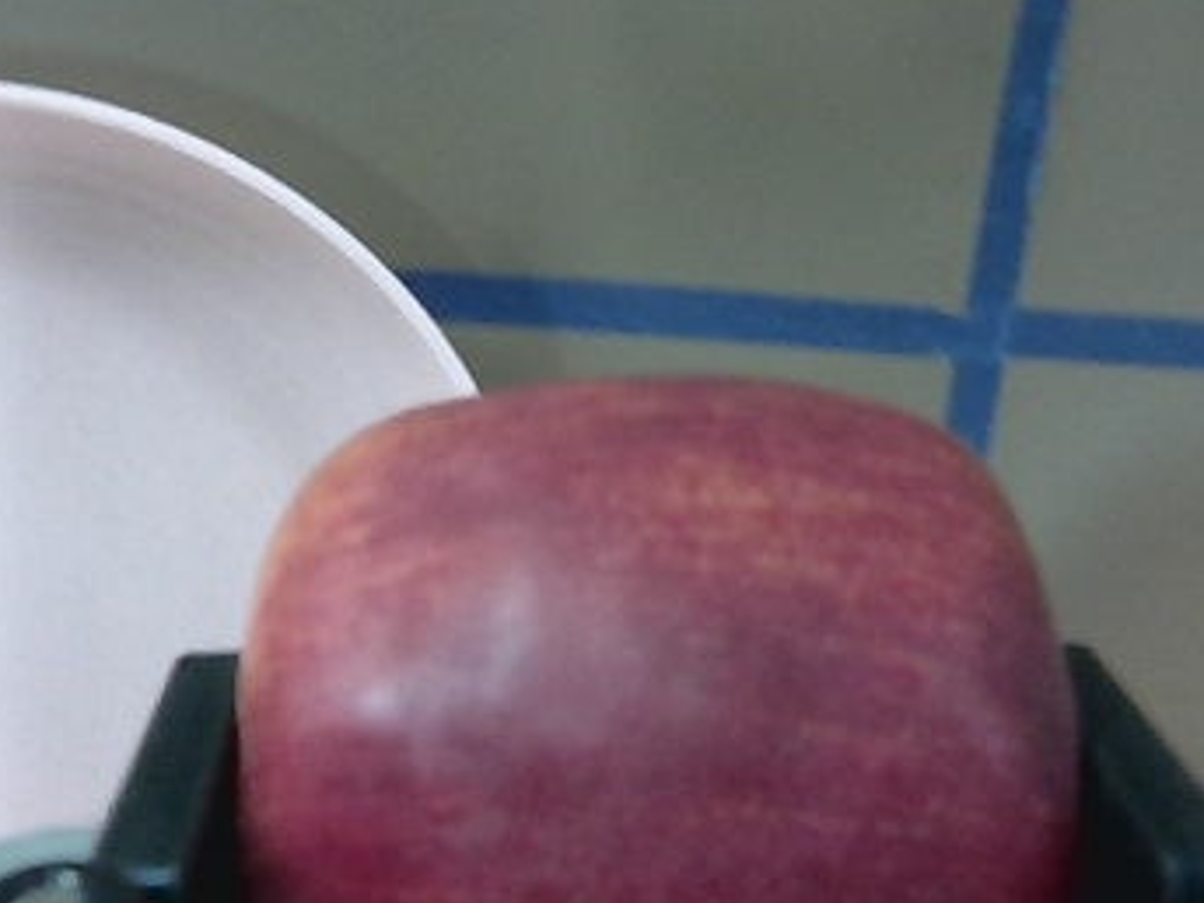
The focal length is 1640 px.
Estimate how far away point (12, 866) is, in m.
0.12
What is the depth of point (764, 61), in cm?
29.6
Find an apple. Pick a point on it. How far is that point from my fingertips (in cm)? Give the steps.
Where the fingertips would meet: pixel (629, 737), depth ~ 15.9 cm
Apple: pixel (659, 705), depth ~ 12.7 cm
Ahead = object depth - fingertip depth = 12.7 - 15.9 = -3.2 cm
Right of the fingertips ~ 0.0 cm
Down from the fingertips ~ -1.0 cm
Straight-line distance = sqrt(ahead**2 + right**2 + down**2) = sqrt((-3.2)**2 + 0.0**2 + (-1.0)**2) = 3.4 cm
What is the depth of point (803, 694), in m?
0.13
